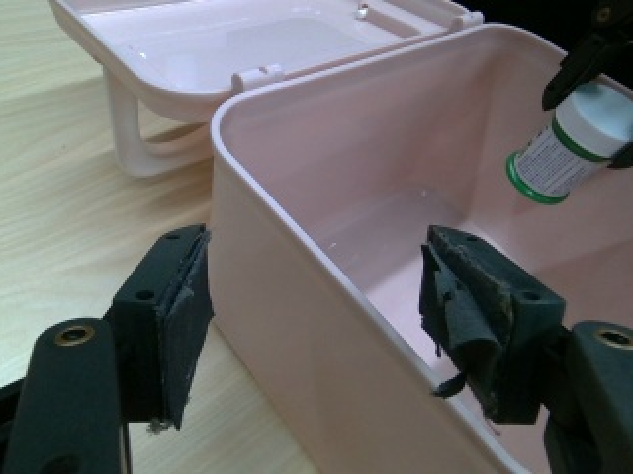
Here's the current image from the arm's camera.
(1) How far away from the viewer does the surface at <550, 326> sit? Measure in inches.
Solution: Around 2.9 inches.
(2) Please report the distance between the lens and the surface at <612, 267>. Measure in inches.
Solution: Looks like 10.8 inches.
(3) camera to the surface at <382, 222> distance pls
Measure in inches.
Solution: Its depth is about 12.5 inches.
